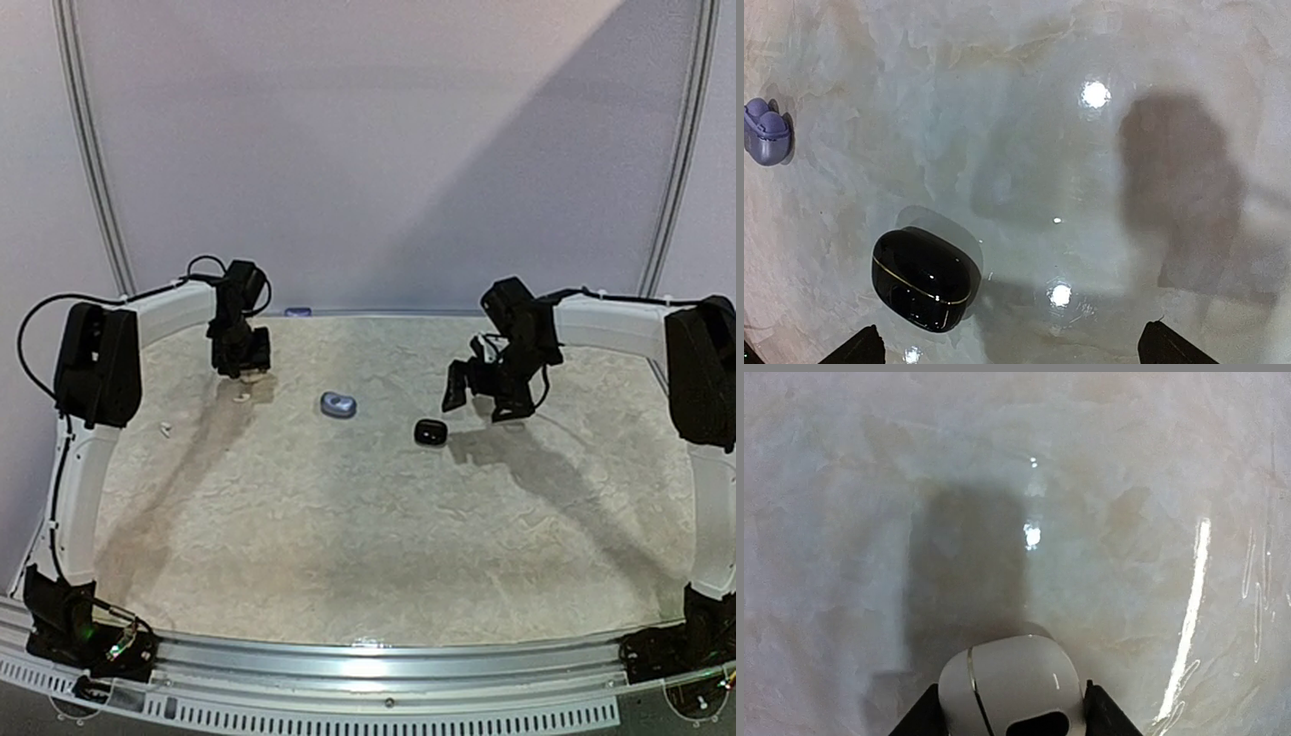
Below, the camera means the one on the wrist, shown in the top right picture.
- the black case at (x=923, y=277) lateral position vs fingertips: left: 0.038 m
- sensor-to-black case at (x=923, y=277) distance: 0.127 m
